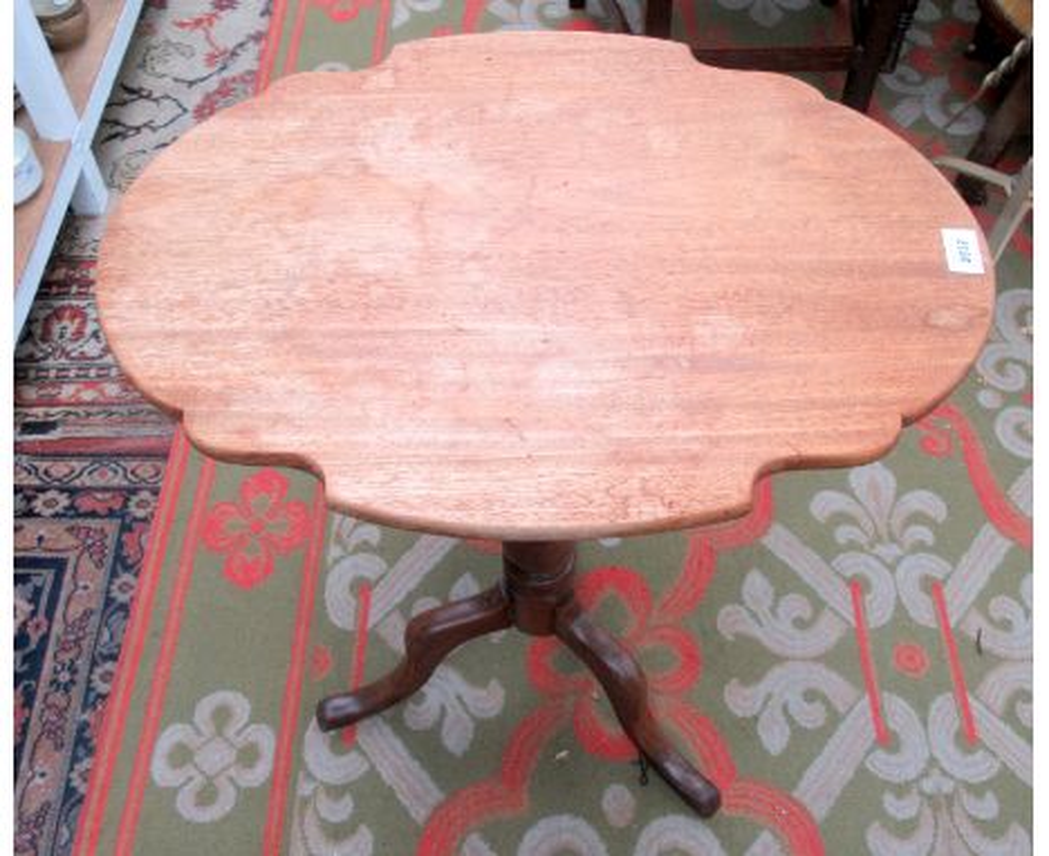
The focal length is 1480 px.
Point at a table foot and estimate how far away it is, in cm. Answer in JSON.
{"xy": [633, 706], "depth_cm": 144.4}
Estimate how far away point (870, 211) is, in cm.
122.8
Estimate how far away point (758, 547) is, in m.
1.657
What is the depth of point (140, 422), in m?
1.774
